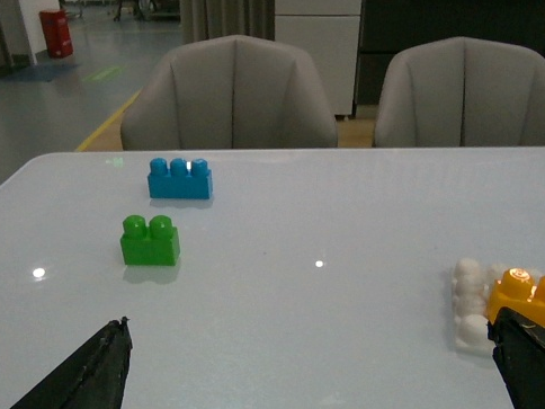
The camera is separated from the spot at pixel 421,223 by 25 inches.
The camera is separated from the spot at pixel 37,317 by 18 inches.
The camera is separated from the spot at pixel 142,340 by 17 inches.
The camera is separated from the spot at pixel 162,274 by 21 inches.
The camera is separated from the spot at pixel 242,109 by 41 inches.
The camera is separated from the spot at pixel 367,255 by 22 inches.
